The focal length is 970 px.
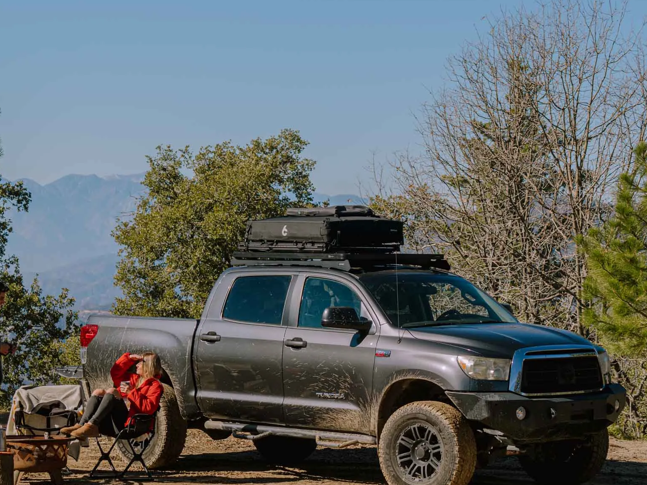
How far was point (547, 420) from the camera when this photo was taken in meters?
7.93

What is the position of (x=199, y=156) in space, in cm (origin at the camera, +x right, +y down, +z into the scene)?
(-505, -352, 3957)

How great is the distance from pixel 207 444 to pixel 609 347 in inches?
299

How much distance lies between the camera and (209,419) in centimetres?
962

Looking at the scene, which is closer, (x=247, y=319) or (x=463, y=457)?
(x=463, y=457)

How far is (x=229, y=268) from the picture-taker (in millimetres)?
9762

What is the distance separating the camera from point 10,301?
110 ft

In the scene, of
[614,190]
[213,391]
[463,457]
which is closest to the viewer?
[463,457]

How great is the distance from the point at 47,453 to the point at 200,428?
165 cm

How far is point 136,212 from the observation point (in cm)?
3797

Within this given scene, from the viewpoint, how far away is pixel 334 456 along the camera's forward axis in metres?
11.2

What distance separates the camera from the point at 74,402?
9.74 metres

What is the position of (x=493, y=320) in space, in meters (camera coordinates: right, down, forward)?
(1.58, 0.73, 9.14)

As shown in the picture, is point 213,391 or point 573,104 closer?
point 213,391

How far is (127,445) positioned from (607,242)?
951 centimetres

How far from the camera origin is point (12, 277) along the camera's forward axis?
34.3m

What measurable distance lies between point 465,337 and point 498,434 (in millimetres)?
832

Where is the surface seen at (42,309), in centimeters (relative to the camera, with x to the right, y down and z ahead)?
(-1012, 241, 3477)

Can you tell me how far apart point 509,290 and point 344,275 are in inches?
500

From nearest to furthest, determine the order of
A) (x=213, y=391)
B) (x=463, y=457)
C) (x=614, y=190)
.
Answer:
(x=463, y=457), (x=213, y=391), (x=614, y=190)

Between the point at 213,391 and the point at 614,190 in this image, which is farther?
the point at 614,190

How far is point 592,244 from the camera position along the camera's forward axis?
644 inches

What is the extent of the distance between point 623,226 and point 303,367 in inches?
349
